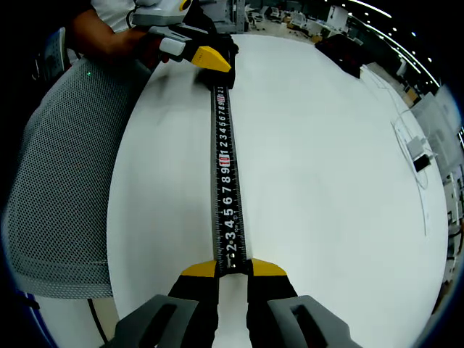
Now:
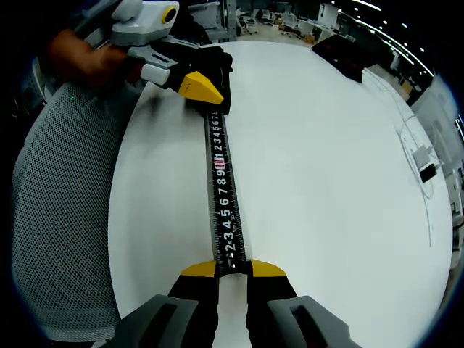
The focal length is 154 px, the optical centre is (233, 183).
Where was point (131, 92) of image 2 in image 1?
[144, 72]
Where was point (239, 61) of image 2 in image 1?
[245, 52]
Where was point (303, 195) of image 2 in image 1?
[297, 159]
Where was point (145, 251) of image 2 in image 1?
[143, 203]
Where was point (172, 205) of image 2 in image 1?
[175, 159]
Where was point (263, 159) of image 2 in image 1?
[261, 126]
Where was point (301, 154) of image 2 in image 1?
[297, 126]
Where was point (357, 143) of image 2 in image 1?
[351, 126]
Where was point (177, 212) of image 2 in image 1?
[179, 165]
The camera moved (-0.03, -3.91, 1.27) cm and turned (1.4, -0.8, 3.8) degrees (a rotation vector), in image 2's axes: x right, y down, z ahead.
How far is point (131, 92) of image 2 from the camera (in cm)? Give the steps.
Same point in image 1: (144, 72)
Lens distortion: too large to triangulate
Estimated depth ≈ 22.5 cm
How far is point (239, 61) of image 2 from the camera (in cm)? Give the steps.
Same point in image 1: (245, 52)
Lens distortion: too large to triangulate
Estimated depth ≈ 24.2 cm
